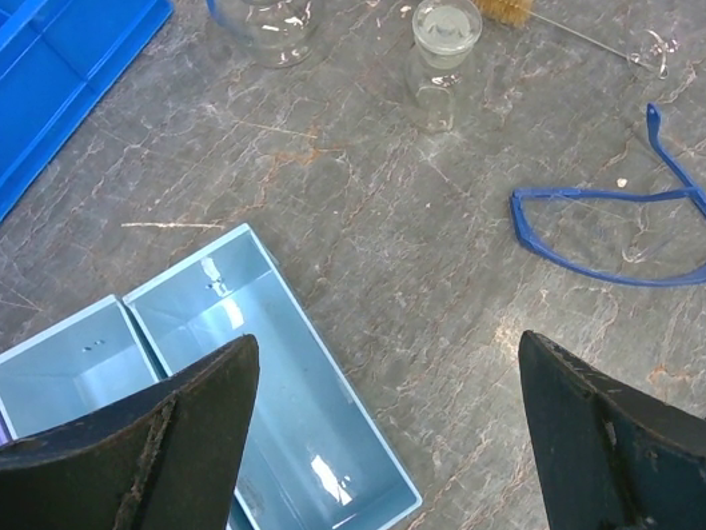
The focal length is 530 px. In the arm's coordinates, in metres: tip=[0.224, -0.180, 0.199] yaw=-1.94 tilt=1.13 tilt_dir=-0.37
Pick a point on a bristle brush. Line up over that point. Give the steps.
Bristle brush: pixel (501, 0)
Going straight down, the gripper lands at: (392, 382)
Gap right in the image ≈ 0.077 m
Gap up in the image ≈ 0.266 m
Image right, in the arm's axes = (cos(yaw), sin(yaw)) = (cos(-1.94), sin(-1.94)) = (-0.361, -0.933)
Image up, in the arm's axes = (-sin(yaw), cos(yaw)) = (0.933, -0.361)
Move = gap right × image right + gap up × image up = 0.077 × (-0.361, -0.933) + 0.266 × (0.933, -0.361) = (0.220, -0.168) m
Goal = tip + move = (0.224, -0.180) + (0.220, -0.168) = (0.444, -0.348) m
Distance to move = √(0.220² + (-0.168)²) = 0.277 m
Lined up already (within 0.02 m)? 0.277 ≥ 0.02, so no
